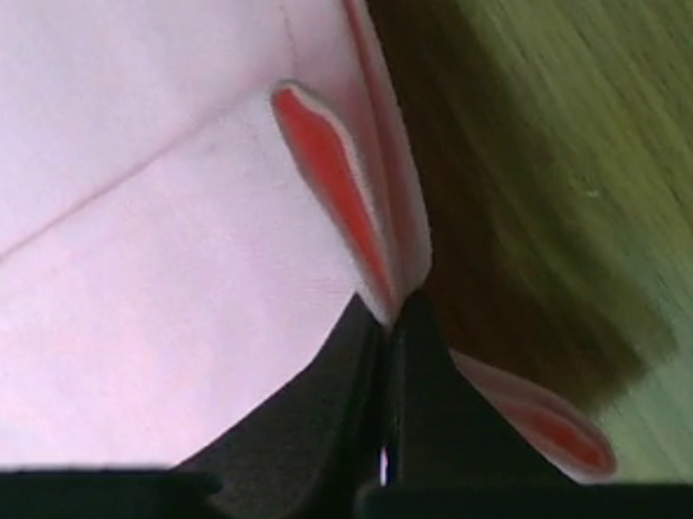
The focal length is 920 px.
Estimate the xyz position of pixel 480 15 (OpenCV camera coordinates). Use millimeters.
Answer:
(22, -40, 147)

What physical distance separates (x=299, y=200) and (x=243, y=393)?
0.057 m

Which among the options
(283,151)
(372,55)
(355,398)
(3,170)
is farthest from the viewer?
(3,170)

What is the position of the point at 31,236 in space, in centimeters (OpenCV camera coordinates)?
(-7.7, -0.6, 23.6)

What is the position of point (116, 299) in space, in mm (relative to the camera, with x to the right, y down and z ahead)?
(-54, 9, 227)

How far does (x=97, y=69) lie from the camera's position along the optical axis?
0.198 meters

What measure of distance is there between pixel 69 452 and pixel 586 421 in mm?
159

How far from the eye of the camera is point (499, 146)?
155 millimetres

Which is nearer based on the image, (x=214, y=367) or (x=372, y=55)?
(x=372, y=55)

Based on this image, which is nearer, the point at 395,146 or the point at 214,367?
the point at 395,146

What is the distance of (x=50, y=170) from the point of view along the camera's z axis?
0.221 meters

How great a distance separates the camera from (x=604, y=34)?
13.7 centimetres

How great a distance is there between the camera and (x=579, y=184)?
0.150 metres

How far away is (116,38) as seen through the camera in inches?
7.51

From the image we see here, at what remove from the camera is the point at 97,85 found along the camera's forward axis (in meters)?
0.200

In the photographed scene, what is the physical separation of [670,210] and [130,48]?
0.112 m

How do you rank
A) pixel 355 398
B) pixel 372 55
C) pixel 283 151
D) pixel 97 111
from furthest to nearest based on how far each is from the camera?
1. pixel 97 111
2. pixel 283 151
3. pixel 372 55
4. pixel 355 398

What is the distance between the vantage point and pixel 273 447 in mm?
86

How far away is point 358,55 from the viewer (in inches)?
6.20

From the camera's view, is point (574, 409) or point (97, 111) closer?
point (574, 409)

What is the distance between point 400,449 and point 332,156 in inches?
3.42

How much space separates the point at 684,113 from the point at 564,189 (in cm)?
2.4

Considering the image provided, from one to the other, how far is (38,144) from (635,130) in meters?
0.140
